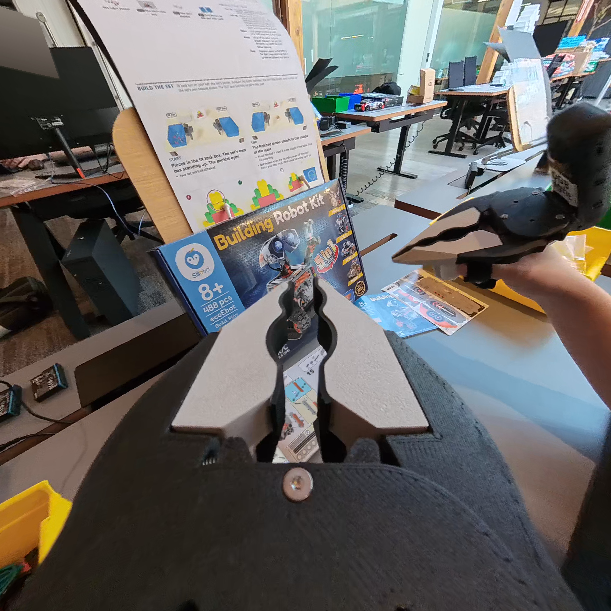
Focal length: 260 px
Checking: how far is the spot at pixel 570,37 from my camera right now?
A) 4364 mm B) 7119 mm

A

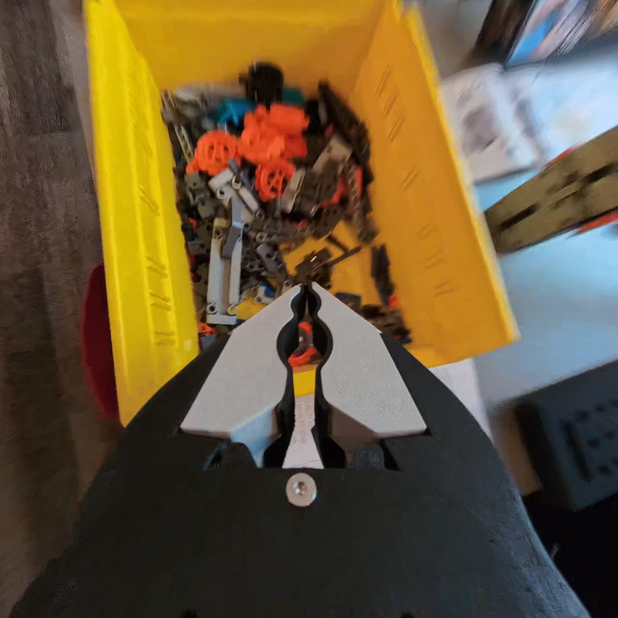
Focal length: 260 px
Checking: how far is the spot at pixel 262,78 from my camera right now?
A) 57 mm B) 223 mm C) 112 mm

B

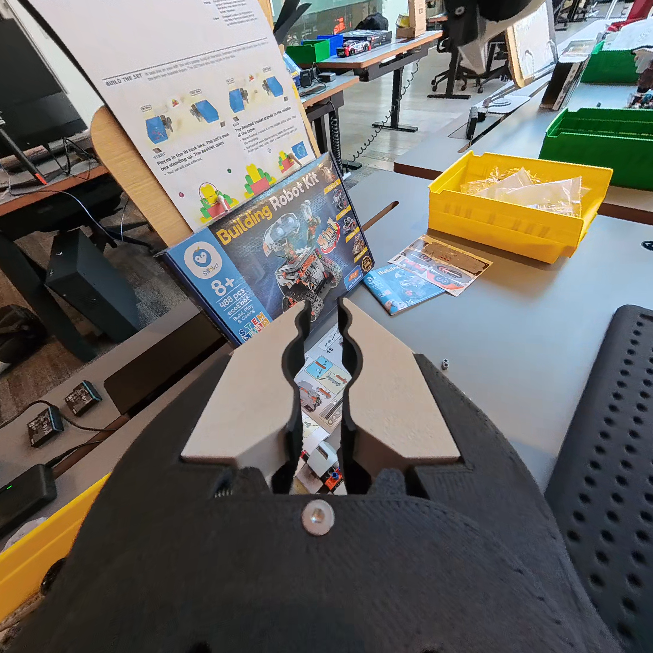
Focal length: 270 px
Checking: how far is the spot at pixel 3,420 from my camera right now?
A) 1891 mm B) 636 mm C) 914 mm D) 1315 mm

D

